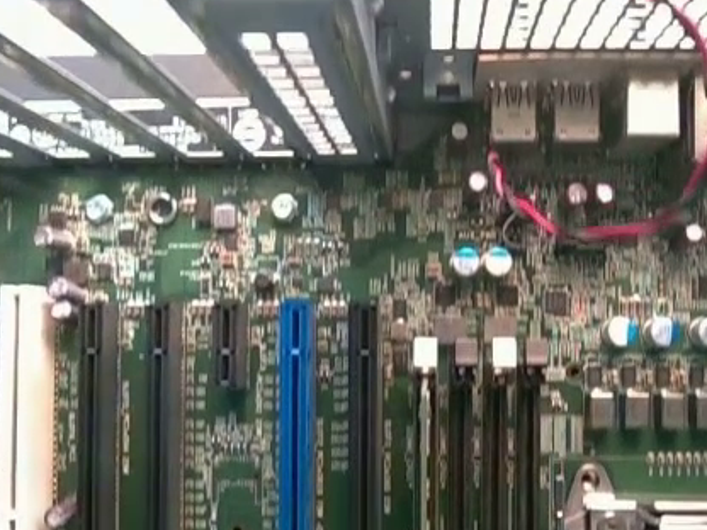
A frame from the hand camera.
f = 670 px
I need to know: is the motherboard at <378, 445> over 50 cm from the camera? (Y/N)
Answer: N.
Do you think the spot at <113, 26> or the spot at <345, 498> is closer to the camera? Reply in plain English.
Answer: That would be the spot at <113, 26>.
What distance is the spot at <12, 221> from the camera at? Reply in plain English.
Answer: It's roughly 22.1 cm from the lens.
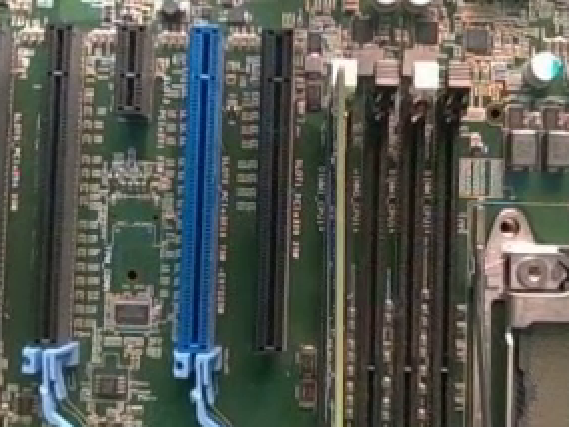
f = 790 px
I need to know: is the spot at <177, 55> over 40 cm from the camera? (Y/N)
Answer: N.
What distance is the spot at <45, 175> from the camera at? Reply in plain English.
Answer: It's roughly 22.5 cm from the lens.
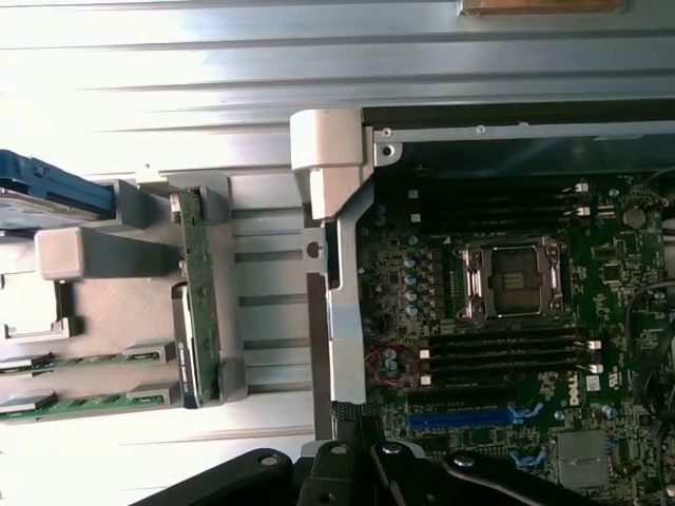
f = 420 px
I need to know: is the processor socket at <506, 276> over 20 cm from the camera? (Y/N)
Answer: Y.
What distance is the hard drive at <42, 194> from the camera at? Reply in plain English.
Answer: It's roughly 25.2 cm from the lens.
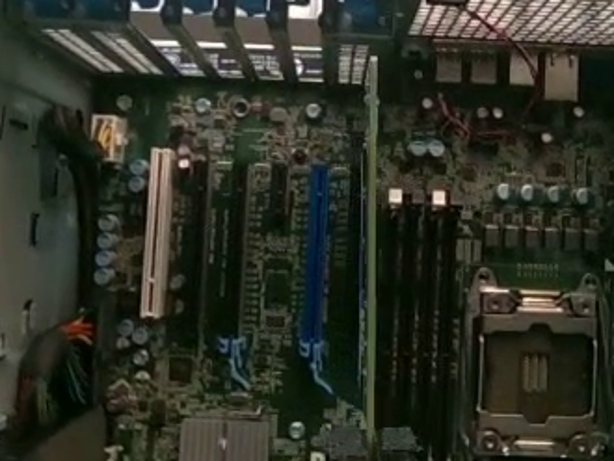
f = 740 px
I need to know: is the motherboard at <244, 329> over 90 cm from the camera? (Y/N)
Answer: N.
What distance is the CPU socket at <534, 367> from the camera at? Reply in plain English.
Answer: It's roughly 37.8 cm from the lens.
